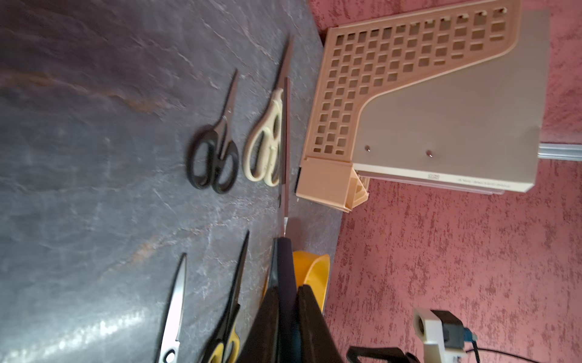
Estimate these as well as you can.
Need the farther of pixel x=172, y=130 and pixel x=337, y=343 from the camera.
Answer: pixel x=337, y=343
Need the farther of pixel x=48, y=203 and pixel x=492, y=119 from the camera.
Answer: pixel x=492, y=119
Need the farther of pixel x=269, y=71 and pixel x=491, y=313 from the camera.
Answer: pixel x=491, y=313
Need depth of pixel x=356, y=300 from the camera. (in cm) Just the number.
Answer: 77.9
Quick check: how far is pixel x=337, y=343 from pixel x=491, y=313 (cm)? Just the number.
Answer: 50.3
